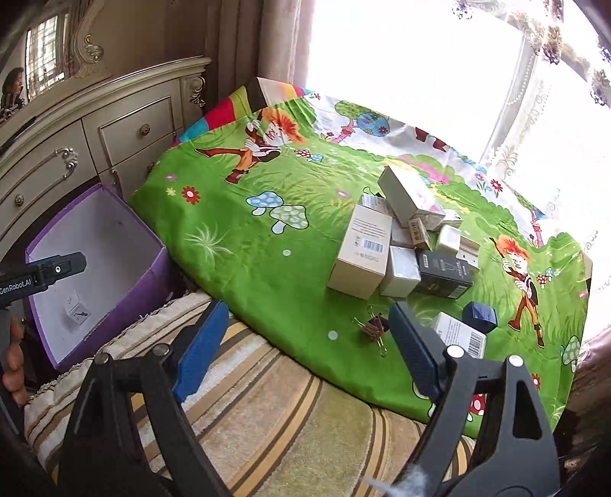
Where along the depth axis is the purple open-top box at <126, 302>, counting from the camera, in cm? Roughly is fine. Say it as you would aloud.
twenty centimetres
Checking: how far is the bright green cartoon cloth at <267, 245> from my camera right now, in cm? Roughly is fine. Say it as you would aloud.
twenty-nine centimetres
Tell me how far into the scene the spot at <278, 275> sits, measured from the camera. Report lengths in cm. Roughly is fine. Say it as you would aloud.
twenty-six centimetres
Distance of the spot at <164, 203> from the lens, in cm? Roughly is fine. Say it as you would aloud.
twenty-nine centimetres
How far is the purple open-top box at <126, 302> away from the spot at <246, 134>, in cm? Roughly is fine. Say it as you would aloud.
thirty-nine centimetres
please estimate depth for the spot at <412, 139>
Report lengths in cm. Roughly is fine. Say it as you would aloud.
fifty-seven centimetres
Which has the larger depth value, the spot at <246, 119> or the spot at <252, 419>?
the spot at <246, 119>
